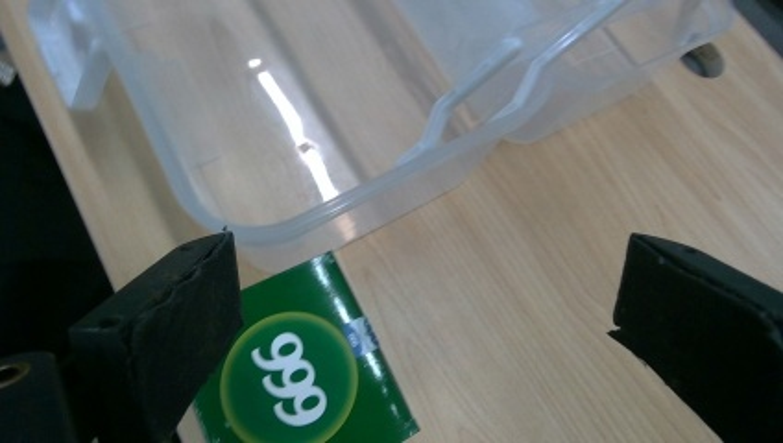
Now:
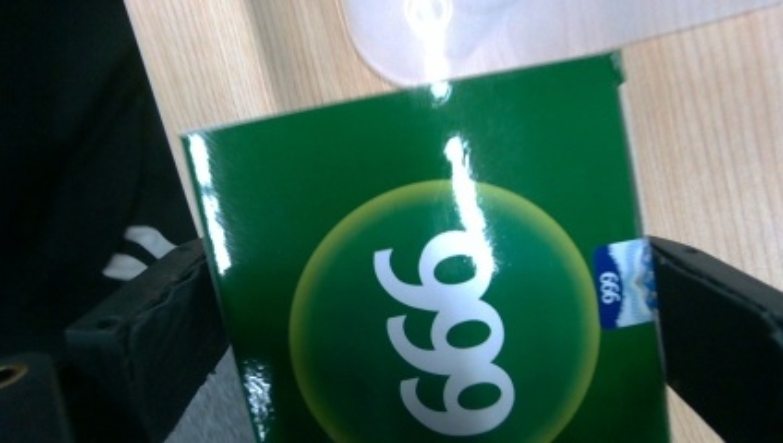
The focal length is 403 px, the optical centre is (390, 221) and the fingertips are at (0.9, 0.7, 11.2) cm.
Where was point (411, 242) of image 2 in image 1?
[266, 342]
